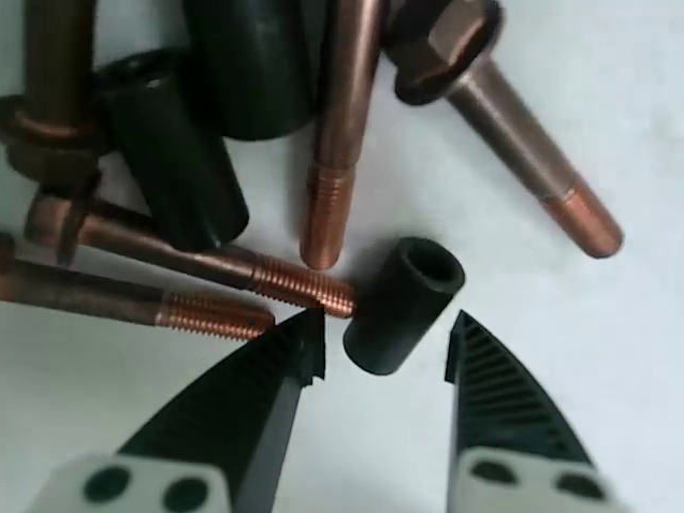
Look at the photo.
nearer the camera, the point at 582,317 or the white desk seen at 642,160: The white desk seen at 642,160
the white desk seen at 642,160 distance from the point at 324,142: 68 mm
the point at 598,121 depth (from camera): 95 mm
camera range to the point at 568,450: 81 mm
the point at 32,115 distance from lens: 87 mm
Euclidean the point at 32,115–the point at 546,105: 94 mm
